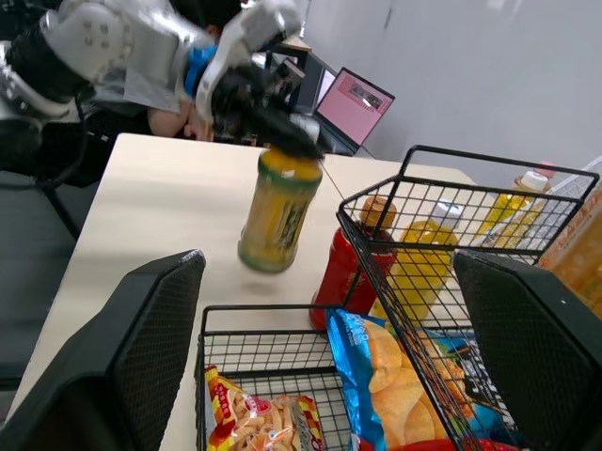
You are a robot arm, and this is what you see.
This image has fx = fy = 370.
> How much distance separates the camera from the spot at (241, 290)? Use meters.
0.401
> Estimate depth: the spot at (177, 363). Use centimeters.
8.1
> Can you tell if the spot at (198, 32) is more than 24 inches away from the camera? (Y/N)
N
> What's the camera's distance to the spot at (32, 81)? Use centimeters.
29.8
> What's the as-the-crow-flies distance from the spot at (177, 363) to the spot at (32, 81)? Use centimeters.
32.9
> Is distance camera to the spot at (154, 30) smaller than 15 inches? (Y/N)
Y
